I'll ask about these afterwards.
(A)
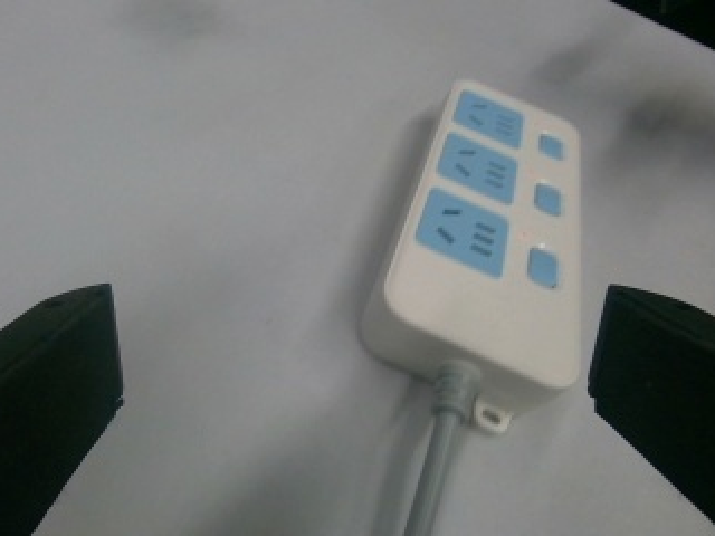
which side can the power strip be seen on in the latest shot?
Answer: right
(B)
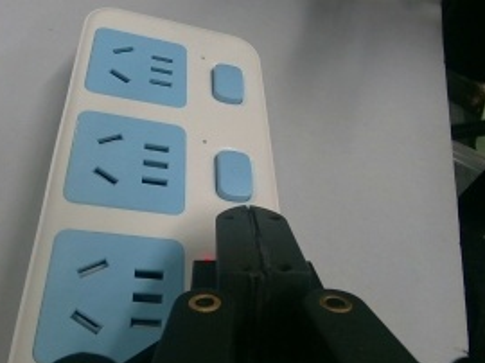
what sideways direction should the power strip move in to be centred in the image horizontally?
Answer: right
